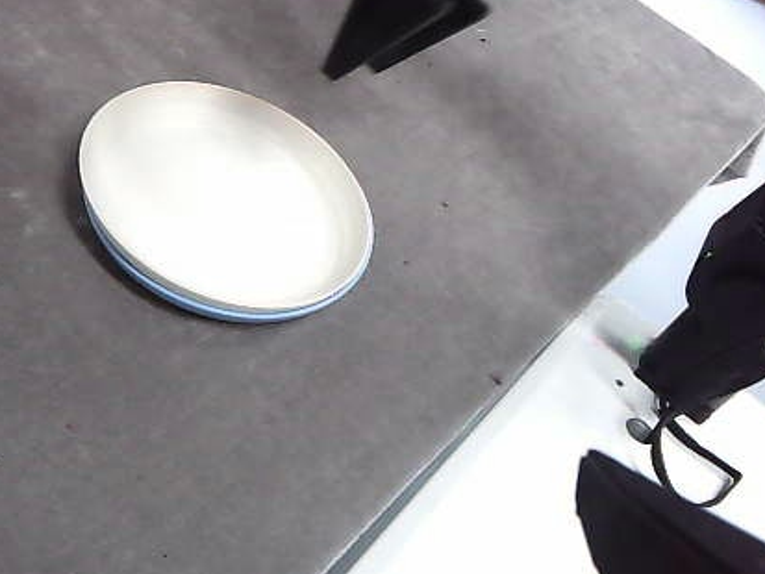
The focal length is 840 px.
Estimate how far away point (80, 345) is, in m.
0.489
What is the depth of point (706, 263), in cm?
53.2
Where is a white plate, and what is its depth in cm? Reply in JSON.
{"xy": [228, 202], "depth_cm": 58.3}
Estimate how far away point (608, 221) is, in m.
0.712
